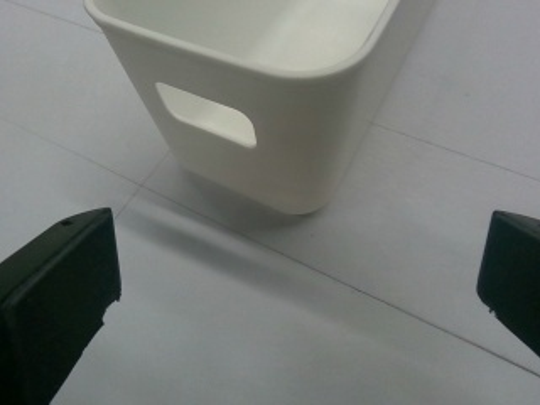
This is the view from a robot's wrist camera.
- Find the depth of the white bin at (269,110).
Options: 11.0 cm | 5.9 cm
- 11.0 cm
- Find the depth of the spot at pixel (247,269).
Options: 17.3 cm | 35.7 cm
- 17.3 cm
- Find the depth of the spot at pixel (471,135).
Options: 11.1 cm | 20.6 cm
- 20.6 cm
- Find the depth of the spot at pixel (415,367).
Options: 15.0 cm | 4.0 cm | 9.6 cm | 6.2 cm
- 15.0 cm
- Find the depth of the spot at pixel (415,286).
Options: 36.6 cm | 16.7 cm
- 16.7 cm
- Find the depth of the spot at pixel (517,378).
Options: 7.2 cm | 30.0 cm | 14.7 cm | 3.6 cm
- 14.7 cm
